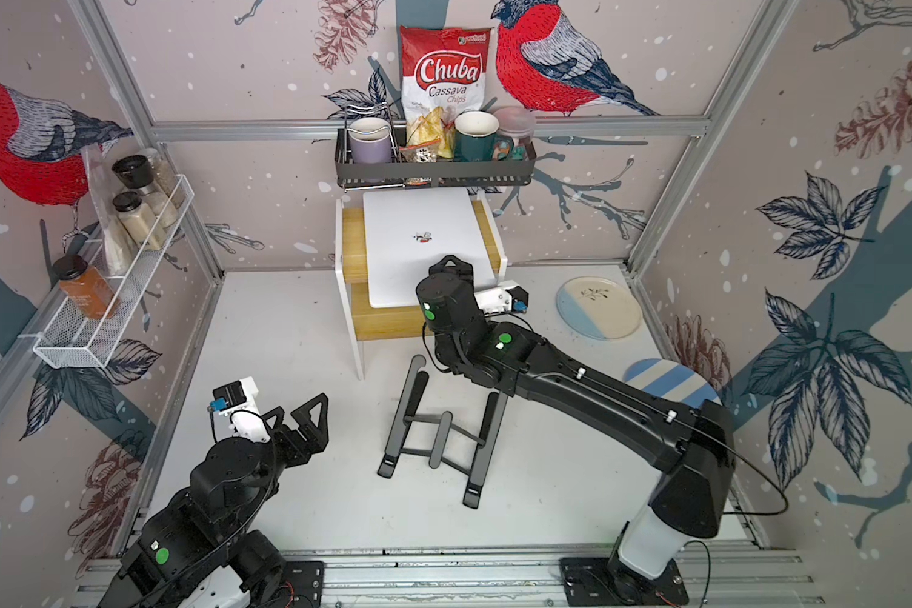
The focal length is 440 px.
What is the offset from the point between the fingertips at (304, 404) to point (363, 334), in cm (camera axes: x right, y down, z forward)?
7.3, -9.5, 20.4
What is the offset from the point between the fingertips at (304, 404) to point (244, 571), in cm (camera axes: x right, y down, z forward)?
-7.5, 22.9, -5.2
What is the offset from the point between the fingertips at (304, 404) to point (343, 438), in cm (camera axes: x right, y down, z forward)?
3.0, 12.1, 22.4
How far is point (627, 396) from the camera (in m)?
0.480
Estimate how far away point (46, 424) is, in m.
0.693
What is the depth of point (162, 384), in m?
1.020
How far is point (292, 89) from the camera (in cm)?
91.9
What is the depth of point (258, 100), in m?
0.920
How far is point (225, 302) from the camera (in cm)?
119.0
